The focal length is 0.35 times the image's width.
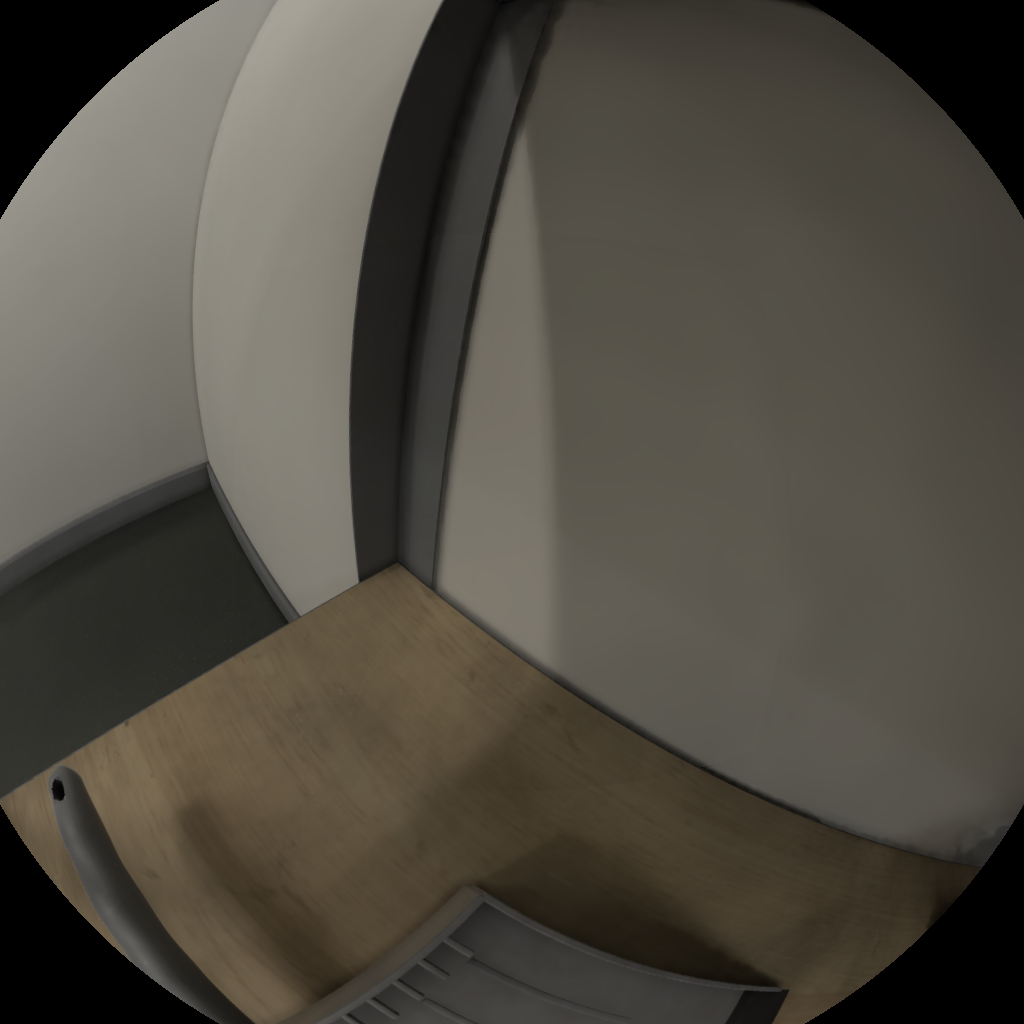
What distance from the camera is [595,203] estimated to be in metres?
0.095

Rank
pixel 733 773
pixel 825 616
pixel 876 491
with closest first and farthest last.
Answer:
pixel 876 491 < pixel 825 616 < pixel 733 773

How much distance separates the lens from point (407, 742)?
5.71 inches

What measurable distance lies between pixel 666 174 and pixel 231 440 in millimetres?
786

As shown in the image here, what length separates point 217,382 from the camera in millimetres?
534

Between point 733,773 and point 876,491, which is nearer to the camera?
point 876,491

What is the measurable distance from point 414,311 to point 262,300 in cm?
29.8

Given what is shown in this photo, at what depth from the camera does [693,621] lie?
0.136 meters

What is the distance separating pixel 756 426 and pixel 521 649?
179mm

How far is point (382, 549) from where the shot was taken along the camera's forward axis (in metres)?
0.232

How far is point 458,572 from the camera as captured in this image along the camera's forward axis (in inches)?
8.65

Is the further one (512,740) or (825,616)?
(512,740)

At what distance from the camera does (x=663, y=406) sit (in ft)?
0.375

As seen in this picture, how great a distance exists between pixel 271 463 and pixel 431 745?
41.8 cm

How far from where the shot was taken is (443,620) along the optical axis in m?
0.215

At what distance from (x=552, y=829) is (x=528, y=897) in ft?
0.124

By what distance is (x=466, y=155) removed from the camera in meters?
0.105

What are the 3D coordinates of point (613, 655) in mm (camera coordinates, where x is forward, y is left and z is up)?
(169, -53, -74)

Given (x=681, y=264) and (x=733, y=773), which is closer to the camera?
(x=681, y=264)

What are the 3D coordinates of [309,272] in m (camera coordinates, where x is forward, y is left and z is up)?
(0.211, 0.166, 0.196)

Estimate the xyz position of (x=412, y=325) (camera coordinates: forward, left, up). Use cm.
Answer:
(16.2, 5.2, 9.7)

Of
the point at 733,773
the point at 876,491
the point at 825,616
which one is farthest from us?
the point at 733,773

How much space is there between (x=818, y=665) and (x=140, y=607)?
3.995 feet
